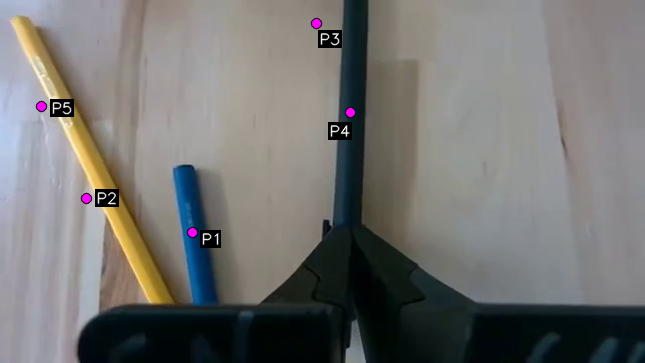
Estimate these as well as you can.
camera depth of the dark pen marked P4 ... 12.0 cm.
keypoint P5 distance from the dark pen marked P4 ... 12.6 cm.
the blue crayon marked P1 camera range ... 11.6 cm.
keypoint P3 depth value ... 13.3 cm.
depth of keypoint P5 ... 13.3 cm.
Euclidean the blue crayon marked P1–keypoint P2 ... 4.8 cm.
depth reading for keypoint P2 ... 12.5 cm.
